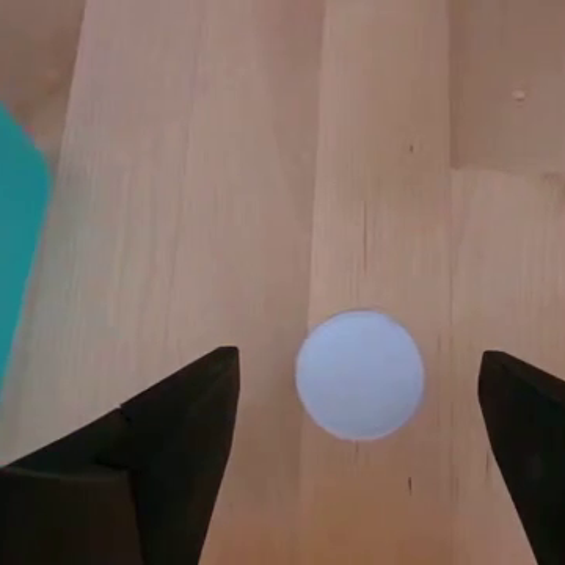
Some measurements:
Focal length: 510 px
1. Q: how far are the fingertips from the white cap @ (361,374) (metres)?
I'd put it at 0.006 metres.
